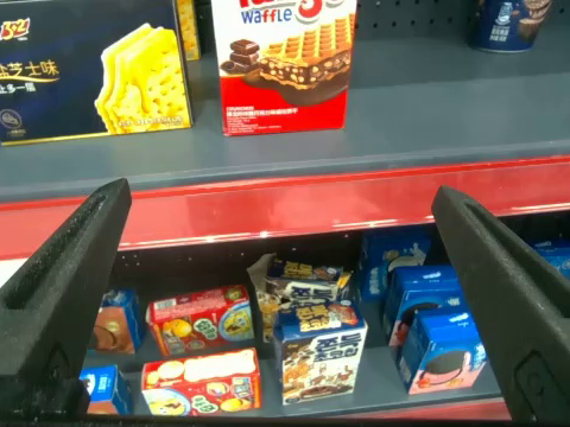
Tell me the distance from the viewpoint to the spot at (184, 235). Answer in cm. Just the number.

27.0

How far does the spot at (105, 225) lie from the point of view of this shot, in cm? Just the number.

10.2

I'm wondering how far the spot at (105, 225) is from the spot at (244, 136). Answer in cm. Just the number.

21.2

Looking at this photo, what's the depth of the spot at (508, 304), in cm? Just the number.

9.4

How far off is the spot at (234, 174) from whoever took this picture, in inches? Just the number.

10.5

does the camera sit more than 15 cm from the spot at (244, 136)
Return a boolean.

true

